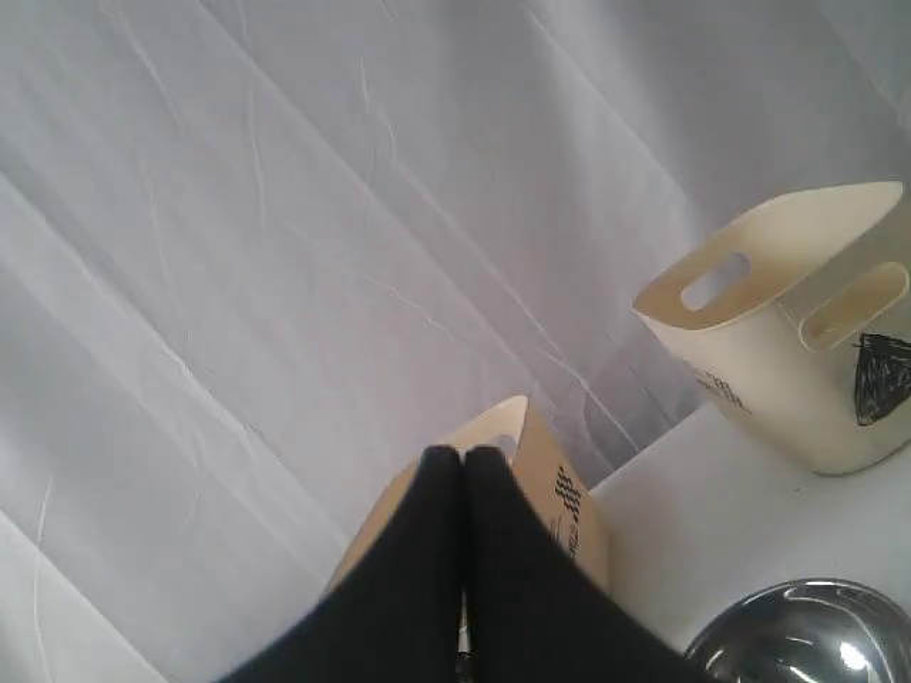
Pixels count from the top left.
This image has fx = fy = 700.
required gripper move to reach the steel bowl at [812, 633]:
right by 0.17 m, down by 0.19 m, forward by 0.16 m
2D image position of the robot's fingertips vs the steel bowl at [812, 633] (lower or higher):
higher
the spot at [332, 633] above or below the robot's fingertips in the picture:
below
